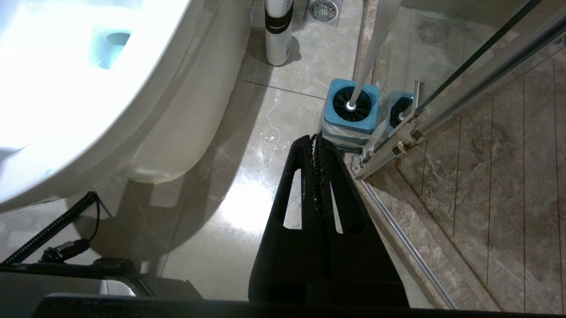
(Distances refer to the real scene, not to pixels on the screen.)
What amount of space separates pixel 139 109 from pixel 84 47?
0.303 meters

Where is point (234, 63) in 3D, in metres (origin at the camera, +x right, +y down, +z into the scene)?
(-0.126, -0.245, 0.718)

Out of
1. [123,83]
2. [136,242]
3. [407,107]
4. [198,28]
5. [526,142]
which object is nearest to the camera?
[123,83]

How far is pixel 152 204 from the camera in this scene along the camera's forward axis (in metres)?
0.670

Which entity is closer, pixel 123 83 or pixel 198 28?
pixel 123 83

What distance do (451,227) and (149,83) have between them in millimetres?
677

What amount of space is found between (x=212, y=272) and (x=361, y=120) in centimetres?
45.7

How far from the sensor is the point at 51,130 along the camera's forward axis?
27.7 centimetres

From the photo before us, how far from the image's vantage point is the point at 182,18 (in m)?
0.327

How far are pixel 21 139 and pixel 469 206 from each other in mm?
862

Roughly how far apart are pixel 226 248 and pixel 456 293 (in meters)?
0.498

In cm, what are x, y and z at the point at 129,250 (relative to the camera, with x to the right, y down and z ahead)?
(-35.0, 20.3, 64.1)

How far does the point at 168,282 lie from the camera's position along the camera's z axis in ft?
2.045

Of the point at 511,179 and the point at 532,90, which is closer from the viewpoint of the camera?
the point at 511,179

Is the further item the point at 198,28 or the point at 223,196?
the point at 223,196

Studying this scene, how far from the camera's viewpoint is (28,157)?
0.269 meters

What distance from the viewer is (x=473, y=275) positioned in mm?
622

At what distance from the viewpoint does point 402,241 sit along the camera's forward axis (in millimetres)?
620

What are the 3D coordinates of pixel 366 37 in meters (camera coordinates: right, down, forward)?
(0.216, -0.325, 0.751)

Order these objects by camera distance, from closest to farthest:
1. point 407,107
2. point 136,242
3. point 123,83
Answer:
point 123,83 → point 407,107 → point 136,242

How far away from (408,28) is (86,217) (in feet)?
3.174

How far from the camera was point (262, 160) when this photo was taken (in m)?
0.701

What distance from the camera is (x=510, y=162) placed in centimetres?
70.9
